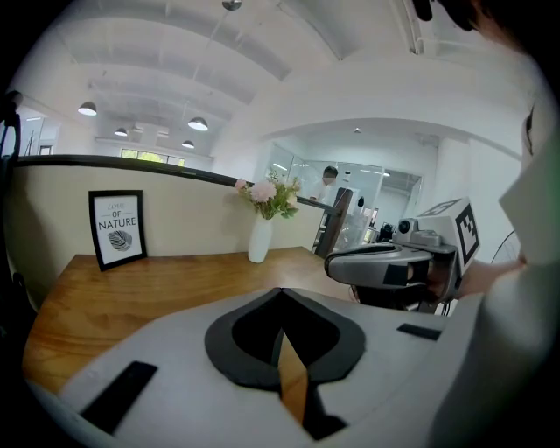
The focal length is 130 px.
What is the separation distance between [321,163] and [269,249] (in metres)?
3.670

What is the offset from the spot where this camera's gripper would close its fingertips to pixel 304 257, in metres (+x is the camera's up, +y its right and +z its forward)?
(-0.117, 0.108, 0.534)

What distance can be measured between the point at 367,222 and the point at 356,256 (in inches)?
130.65

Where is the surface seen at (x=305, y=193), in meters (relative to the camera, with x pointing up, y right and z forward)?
(0.904, 0.754, 3.892)

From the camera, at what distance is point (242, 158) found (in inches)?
127.34

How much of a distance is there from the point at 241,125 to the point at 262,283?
4.298m

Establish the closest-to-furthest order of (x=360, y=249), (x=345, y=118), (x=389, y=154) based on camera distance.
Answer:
1. (x=360, y=249)
2. (x=345, y=118)
3. (x=389, y=154)

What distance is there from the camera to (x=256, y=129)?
9.045 ft

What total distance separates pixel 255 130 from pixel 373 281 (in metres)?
3.587

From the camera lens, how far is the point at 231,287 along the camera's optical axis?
1.078ft

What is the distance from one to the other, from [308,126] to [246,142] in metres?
1.993

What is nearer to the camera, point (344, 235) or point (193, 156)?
point (344, 235)

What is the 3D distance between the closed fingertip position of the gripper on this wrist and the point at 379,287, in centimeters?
8.4

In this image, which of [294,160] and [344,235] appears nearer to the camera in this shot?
[344,235]

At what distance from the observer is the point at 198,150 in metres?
4.276

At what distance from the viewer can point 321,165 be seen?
11.651 feet

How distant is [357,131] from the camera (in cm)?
230.6

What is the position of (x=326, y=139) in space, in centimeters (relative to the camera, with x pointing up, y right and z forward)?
(229.7, 125.2, 314.2)

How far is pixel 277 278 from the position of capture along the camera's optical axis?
1.399 ft

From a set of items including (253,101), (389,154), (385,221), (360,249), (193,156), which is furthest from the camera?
(193,156)

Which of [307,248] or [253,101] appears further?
[253,101]

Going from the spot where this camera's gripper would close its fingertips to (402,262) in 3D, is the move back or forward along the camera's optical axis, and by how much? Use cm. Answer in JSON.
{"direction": "back", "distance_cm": 1.8}

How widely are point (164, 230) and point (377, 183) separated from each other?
141.31 inches

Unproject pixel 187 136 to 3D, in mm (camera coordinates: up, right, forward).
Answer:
(3300, -3529, 3867)

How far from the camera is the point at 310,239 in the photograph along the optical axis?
91.5 cm

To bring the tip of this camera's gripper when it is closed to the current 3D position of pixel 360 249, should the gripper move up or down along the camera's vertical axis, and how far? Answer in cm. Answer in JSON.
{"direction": "up", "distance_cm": 2.2}

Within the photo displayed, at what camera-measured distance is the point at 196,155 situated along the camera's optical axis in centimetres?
425.6
